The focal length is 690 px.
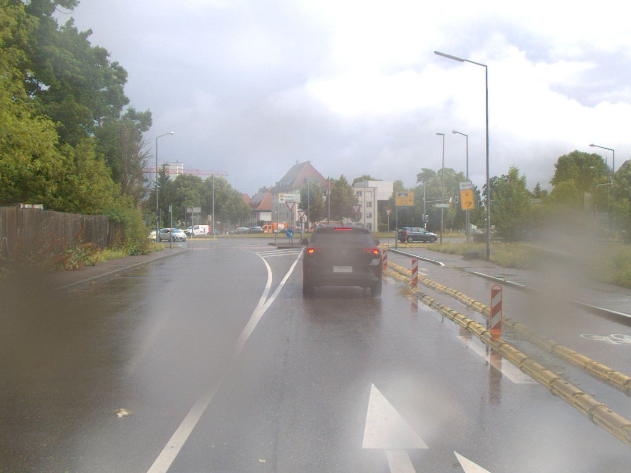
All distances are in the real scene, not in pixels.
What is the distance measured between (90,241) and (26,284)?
39.4 feet

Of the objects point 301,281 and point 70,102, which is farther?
point 70,102

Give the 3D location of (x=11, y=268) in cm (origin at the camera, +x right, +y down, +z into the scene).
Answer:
(-909, 90, 2112)

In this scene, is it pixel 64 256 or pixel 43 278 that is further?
pixel 64 256

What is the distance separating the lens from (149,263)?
32.3m

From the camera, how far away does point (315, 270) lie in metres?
14.7

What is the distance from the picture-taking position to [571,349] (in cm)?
836

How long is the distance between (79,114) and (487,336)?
37.9 metres

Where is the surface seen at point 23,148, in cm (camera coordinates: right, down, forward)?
(-605, -173, 1464)

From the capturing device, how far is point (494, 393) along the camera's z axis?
362 inches

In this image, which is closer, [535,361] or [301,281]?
[535,361]

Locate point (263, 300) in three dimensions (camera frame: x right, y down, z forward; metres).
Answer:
(-1.11, 1.29, 14.78)

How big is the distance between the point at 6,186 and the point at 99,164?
5397mm

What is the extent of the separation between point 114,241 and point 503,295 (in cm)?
3020

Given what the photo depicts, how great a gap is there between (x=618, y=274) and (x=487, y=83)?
47.8 feet

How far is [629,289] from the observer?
52.1ft

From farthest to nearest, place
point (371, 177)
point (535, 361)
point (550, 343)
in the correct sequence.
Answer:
point (371, 177), point (550, 343), point (535, 361)

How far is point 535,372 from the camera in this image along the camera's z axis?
290 inches

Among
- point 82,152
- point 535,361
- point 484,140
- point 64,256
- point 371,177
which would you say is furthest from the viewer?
point 371,177

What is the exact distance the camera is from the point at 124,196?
42.3 metres

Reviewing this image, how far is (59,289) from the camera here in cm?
1758

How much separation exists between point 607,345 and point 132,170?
42087 mm

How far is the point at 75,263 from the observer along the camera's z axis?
2551 cm
